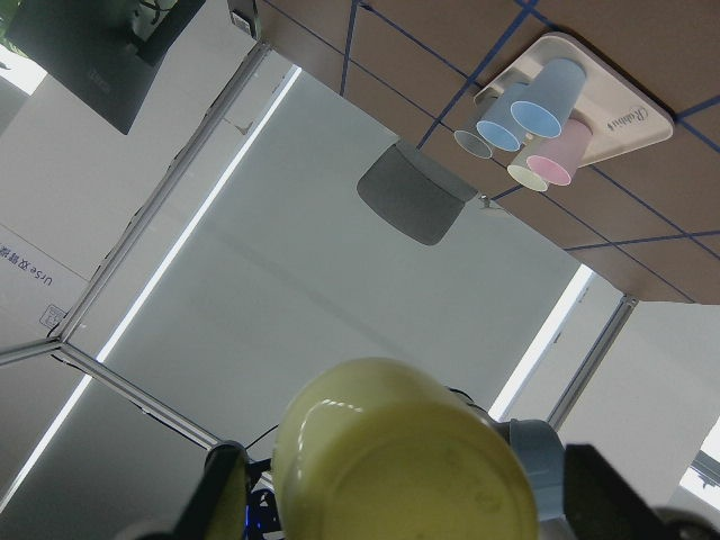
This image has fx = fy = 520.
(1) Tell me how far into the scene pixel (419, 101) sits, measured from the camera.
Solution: Around 43.3 inches.
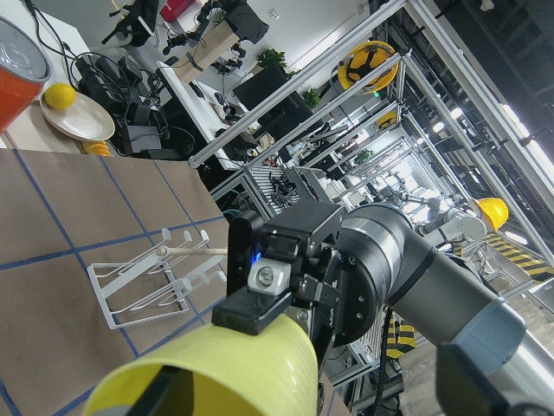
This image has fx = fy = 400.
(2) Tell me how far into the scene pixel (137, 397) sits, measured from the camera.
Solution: Around 6.2 inches.
